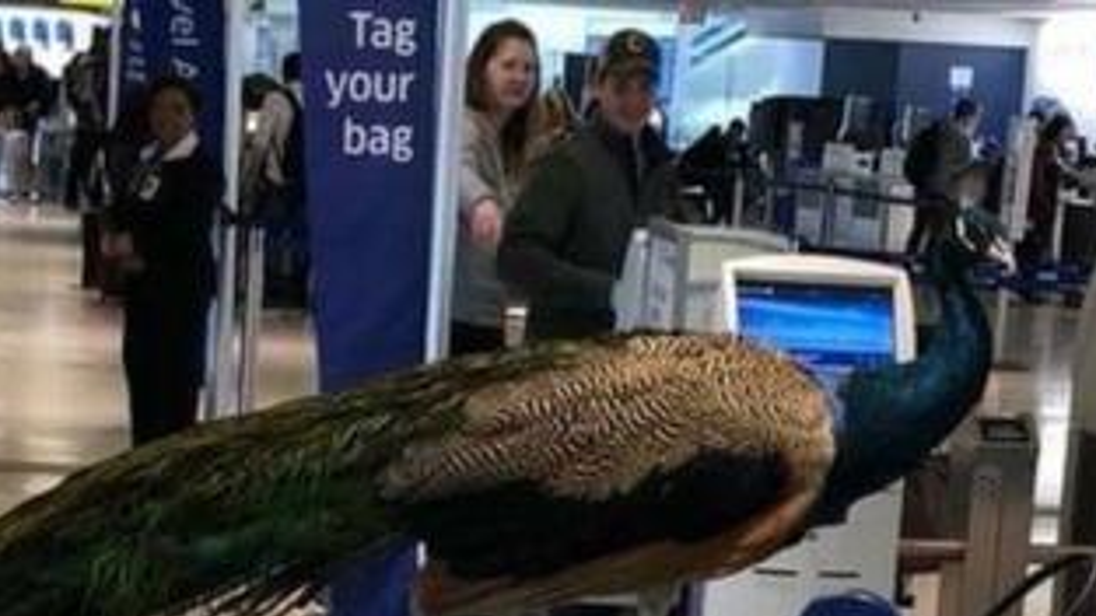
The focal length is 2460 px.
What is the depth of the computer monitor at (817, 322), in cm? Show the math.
Edges: (720, 308), (916, 320)
Real size: about 38.8 cm
Apparent size = sqrt((916 - 720)^2 + (320 - 308)^2) = 196 px
Distance = focal length * real size / apparent size = 2460 * 38.8 / 196 = 487.0 cm
